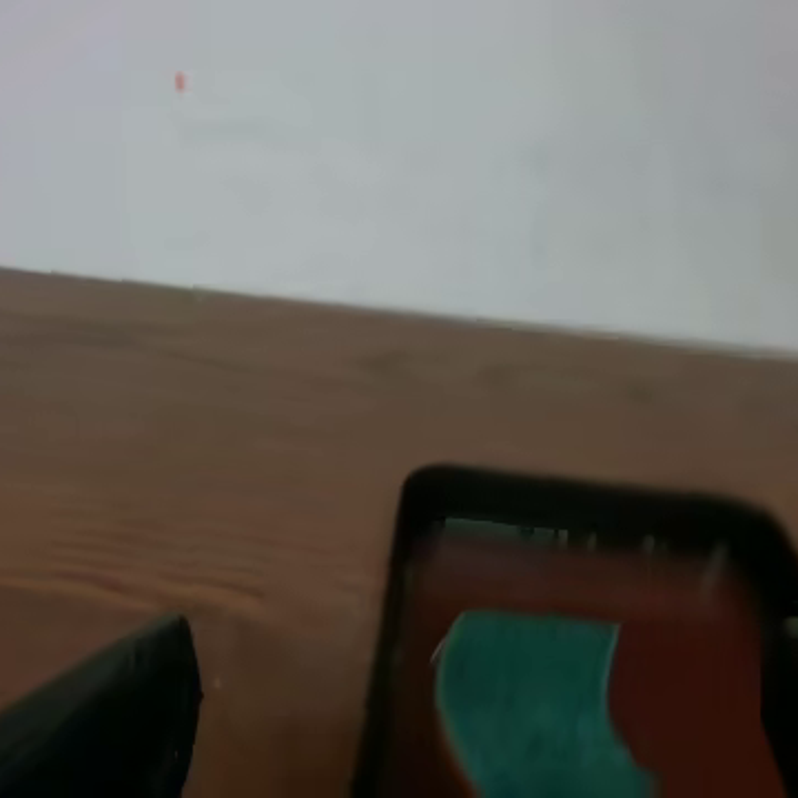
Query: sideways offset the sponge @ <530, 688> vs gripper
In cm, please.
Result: 2 right
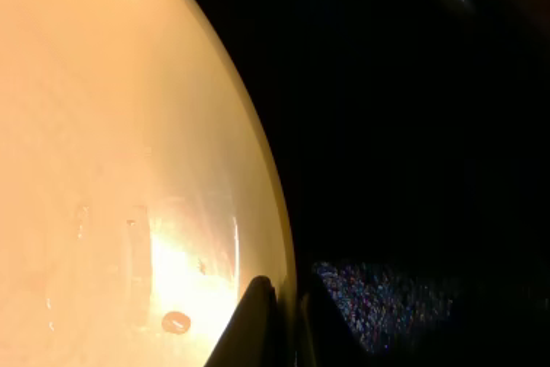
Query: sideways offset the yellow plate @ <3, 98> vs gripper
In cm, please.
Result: 6 left
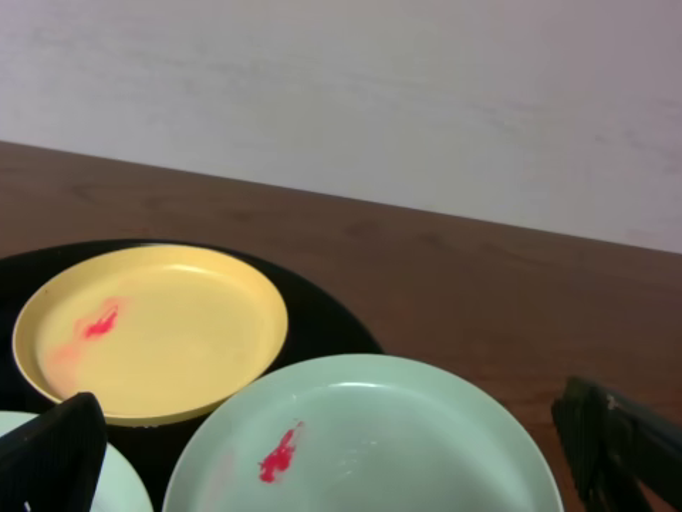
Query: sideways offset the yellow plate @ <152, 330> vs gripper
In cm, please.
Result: 12 left
